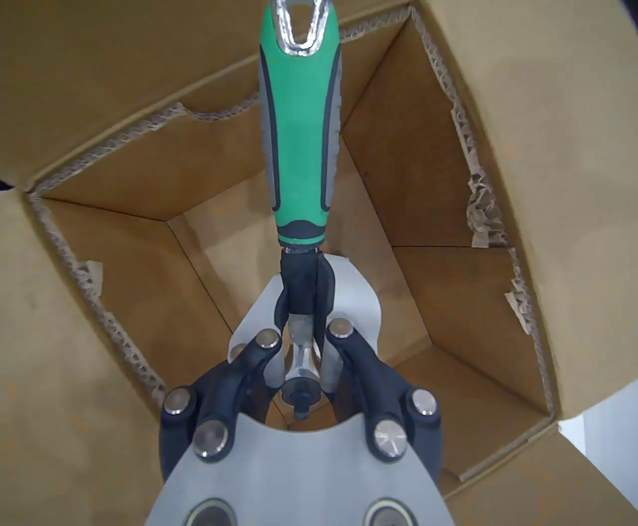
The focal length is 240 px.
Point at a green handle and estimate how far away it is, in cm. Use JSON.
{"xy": [300, 90], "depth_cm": 7.0}
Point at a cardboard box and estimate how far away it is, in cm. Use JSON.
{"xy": [504, 97], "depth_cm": 12.6}
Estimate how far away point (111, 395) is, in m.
0.122
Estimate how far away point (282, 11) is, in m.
0.061
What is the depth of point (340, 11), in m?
0.110
